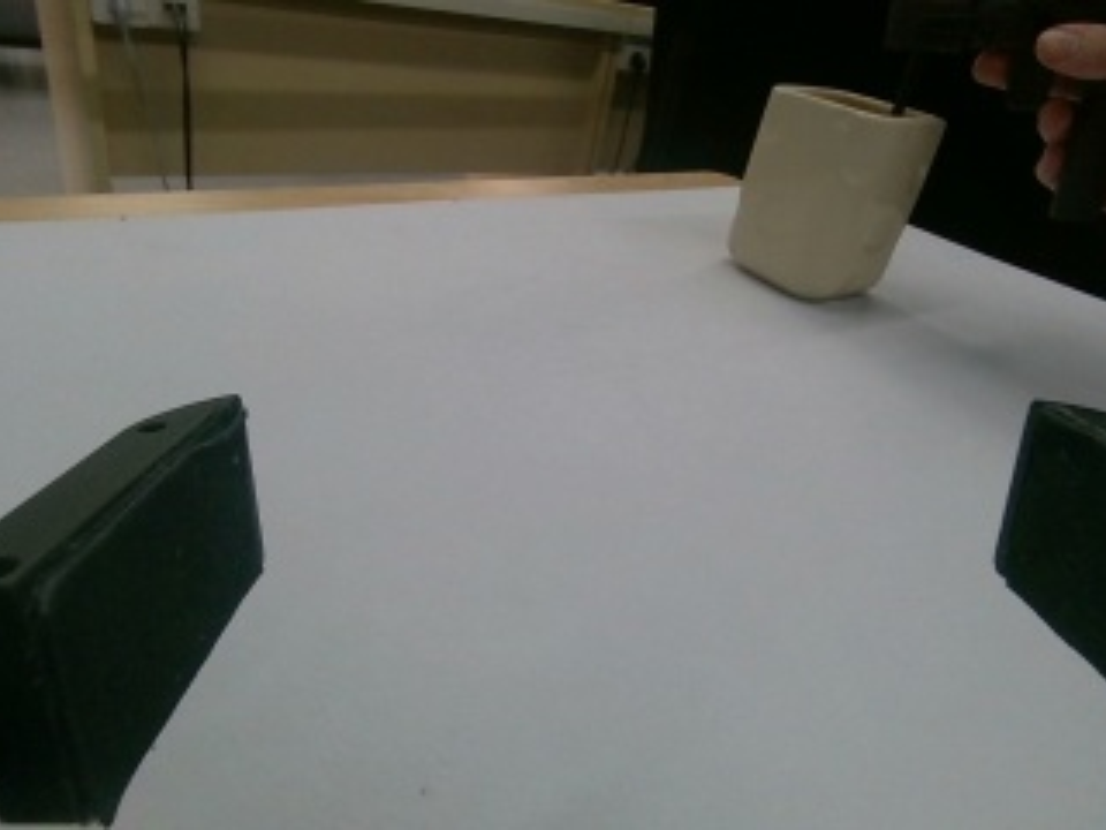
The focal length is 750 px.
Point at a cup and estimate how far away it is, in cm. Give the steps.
Position in the image: (841, 157)
Edge pixels: (747, 167), (907, 220)
Size in the image = sqrt((907 - 747)^2 + (220 - 167)^2) = 169 px
Real size ≈ 9.9 cm
Depth = focal length * real size / size in the image = 750 * 9.9 / 169 = 43.9 cm
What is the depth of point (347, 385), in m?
0.290
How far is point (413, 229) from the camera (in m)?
0.443
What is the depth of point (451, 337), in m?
0.338
